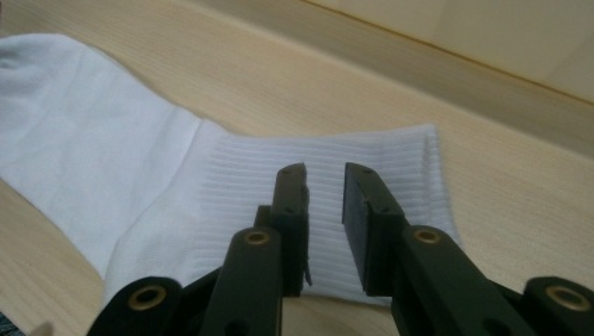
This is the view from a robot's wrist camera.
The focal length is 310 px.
### For this image, determine the depth of point (565,270). A rough figure will do.
Depth: 13 cm.

### Distance of point (516,56) from the lens? A rough figure will do.
It's about 16 cm away.

### Which object has the greater depth, point (521,18) or point (254,14)?
I'd go with point (254,14).

### Tell me how far into the scene point (528,34) sits, measured from the camera. A rough figure will do.
The camera is 14 cm from point (528,34).

